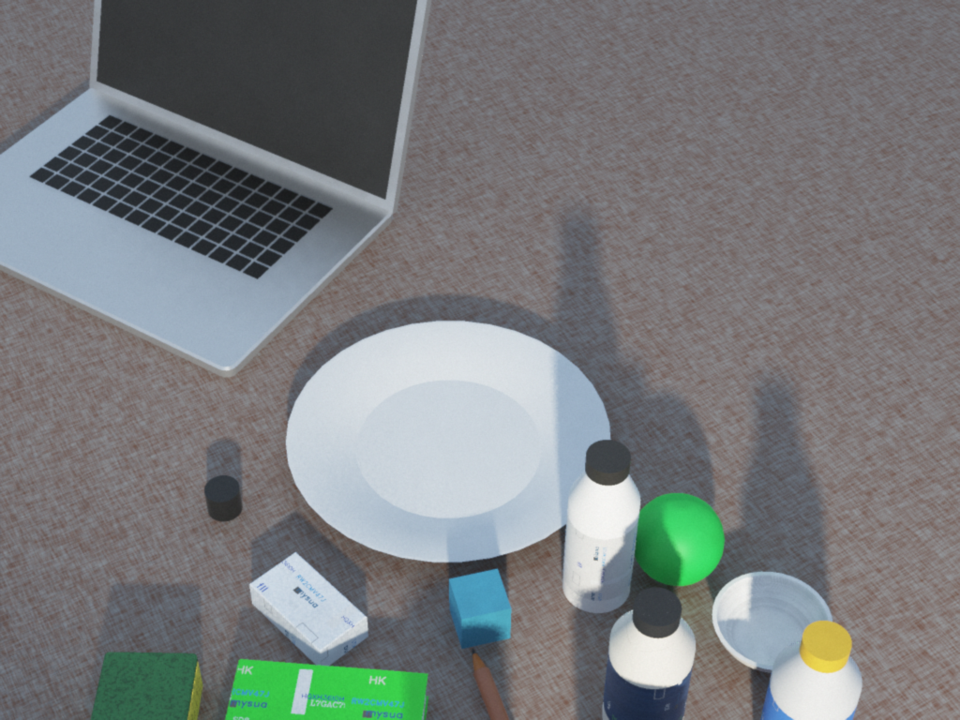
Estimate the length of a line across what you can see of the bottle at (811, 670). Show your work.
Real span ≈ 5.3 cm
Edge pixels: (772, 670), (859, 670)
Apparent span = 859 − 772 = 87 px
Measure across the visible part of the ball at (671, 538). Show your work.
Real span ≈ 6.1 cm
Edge pixels: (636, 534), (723, 544)
Apparent span = √((723 − 636)² + (544 − 534)²) = 88 px
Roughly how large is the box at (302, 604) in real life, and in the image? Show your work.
Real span ≈ 8.2 cm
Edge pixels: (268, 571), (349, 649)
Apparent span = √((349 − 268)² + (649 − 571)²) = 112 px
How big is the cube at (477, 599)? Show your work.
Real span ≈ 4.9 cm
Edge pixels: (472, 573), (487, 642)
Apparent span = √((487 − 472)² + (642 − 573)²) = 71 px
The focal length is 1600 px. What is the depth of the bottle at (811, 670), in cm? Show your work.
Distance from the camera = focal length × real span ÷ apparent span = 1600 × 5.3 ÷ 87 = 97.5 cm
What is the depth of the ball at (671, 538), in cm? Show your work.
Distance from the camera = focal length × real span ÷ apparent span = 1600 × 6.1 ÷ 88 = 110.9 cm
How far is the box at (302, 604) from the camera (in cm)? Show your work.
Distance from the camera = focal length × real span ÷ apparent span = 1600 × 8.2 ÷ 112 = 117.1 cm
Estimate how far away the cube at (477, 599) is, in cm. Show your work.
Distance from the camera = focal length × real span ÷ apparent span = 1600 × 4.9 ÷ 71 = 110.4 cm
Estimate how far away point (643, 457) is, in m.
1.254
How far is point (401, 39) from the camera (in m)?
1.375
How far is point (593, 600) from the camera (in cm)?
114.0
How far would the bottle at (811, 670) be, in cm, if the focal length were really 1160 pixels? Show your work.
Distance from the camera = focal length × real span ÷ apparent span = 1160 × 5.3 ÷ 87 = 70.7 cm
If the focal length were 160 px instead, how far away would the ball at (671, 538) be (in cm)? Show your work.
Distance from the camera = focal length × real span ÷ apparent span = 160 × 6.1 ÷ 88 = 11.1 cm
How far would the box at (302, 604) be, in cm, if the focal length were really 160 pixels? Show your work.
Distance from the camera = focal length × real span ÷ apparent span = 160 × 8.2 ÷ 112 = 11.7 cm
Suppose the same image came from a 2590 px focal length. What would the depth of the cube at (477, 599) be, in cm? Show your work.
Distance from the camera = focal length × real span ÷ apparent span = 2590 × 4.9 ÷ 71 = 178.7 cm
